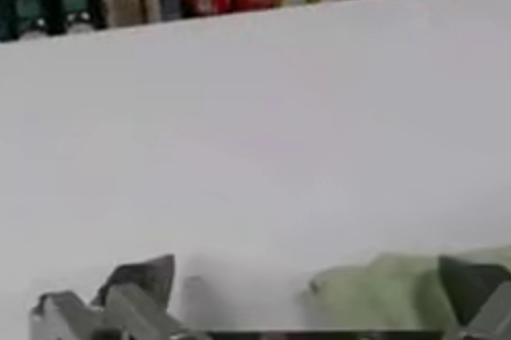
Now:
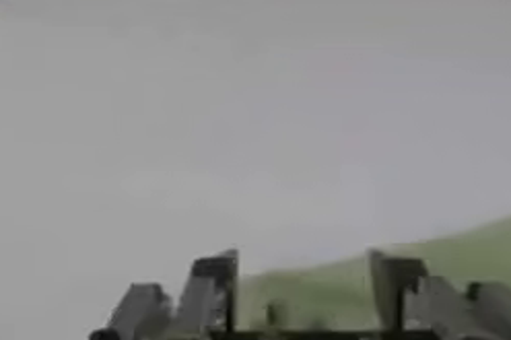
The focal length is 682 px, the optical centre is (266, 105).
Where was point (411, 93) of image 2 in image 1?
out of view
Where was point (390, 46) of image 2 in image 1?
out of view
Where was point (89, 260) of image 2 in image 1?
out of view
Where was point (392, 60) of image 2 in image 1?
out of view
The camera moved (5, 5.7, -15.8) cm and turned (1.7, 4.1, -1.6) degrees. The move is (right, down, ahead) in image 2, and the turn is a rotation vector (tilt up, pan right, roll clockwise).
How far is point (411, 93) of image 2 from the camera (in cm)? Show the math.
In image 1: out of view, so can't triangulate
Depth by eye ~ 42.5 cm
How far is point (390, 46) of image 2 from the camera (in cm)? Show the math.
In image 1: out of view, so can't triangulate
Depth by eye ~ 47.6 cm
